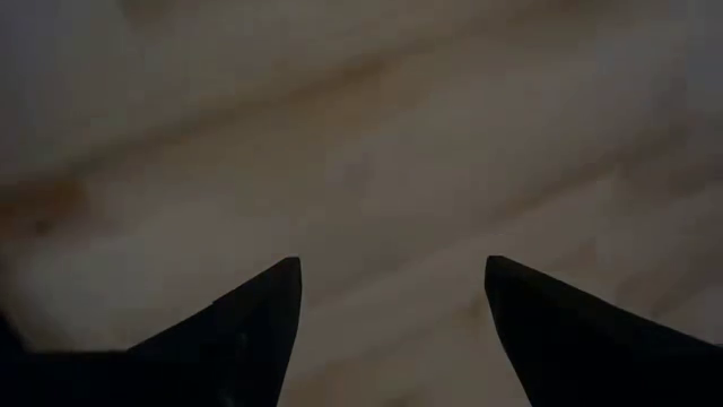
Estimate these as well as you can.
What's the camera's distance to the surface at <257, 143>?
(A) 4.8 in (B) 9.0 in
(B) 9.0 in
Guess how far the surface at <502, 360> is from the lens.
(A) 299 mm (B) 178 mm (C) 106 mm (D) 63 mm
(A) 299 mm
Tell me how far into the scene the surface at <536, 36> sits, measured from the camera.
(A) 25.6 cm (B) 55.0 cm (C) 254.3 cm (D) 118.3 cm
(A) 25.6 cm
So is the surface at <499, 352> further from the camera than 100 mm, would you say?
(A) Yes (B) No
(A) Yes
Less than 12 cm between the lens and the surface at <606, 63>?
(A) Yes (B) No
(B) No
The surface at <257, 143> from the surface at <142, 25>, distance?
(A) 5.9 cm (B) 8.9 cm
(B) 8.9 cm
